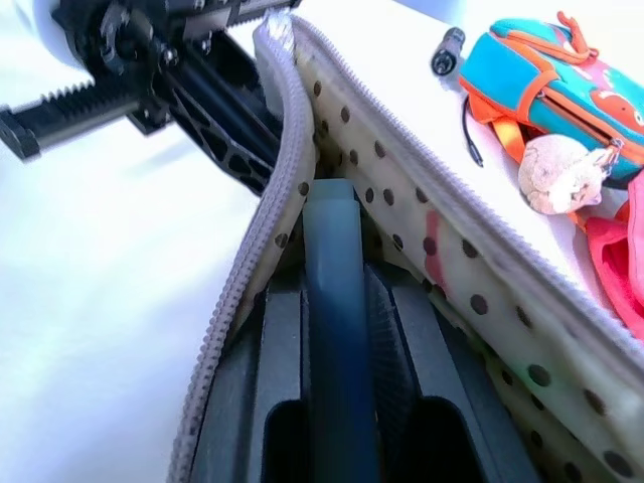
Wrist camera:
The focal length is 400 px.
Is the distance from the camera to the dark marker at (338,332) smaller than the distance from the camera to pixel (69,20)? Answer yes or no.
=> yes
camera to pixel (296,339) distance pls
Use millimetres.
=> About 64 millimetres from the camera.
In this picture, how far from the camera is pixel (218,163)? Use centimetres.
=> Estimated at 12.8 centimetres.
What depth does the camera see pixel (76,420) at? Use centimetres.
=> I'd say 14.1 centimetres.
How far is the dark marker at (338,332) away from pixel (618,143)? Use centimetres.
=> Roughly 45.7 centimetres in a straight line.
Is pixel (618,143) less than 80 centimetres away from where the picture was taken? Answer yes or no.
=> yes
